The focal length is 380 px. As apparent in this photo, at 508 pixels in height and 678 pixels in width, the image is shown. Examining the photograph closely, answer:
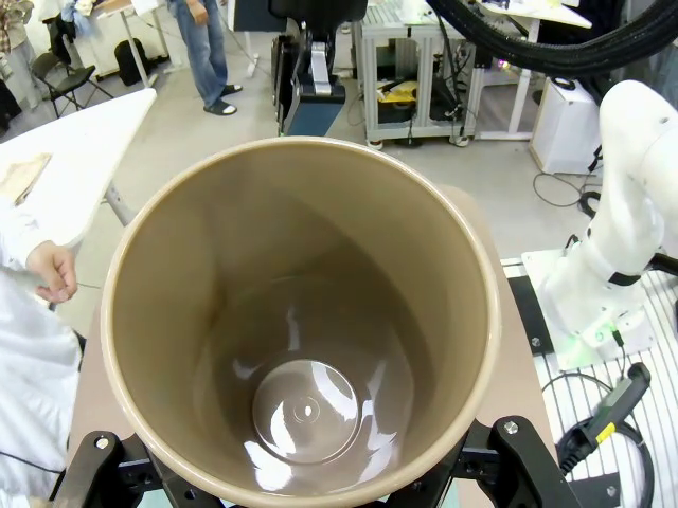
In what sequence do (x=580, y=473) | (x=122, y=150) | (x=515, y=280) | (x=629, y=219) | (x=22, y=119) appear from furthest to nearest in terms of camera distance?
(x=22, y=119) → (x=122, y=150) → (x=515, y=280) → (x=580, y=473) → (x=629, y=219)

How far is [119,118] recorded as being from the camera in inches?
35.76

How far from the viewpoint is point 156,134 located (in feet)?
8.109

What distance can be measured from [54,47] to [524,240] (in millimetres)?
4313

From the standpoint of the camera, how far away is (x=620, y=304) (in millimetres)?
484

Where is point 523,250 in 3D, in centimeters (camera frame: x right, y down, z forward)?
(87.7, -5.4, 160.4)

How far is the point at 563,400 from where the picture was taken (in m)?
0.511

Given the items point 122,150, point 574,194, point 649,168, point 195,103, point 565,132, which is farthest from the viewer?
point 195,103

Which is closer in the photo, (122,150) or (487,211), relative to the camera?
(122,150)

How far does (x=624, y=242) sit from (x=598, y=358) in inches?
9.31

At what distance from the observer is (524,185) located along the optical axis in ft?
6.041

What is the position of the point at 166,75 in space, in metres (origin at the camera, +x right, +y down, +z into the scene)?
(-1.568, -1.777, 3.137)

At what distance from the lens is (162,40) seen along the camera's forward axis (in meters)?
2.963

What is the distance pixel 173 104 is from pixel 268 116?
3.140 feet

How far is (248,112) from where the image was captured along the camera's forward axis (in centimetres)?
247.3

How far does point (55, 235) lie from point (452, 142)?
6.550 feet

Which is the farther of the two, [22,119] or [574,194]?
[22,119]

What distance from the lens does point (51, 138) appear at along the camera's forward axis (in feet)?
3.018

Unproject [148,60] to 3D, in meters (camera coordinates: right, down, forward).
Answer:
(-1.872, -2.065, 3.260)

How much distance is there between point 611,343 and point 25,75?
514.7cm

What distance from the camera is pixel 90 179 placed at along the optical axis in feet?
2.455

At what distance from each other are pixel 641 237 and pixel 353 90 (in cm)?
239.5
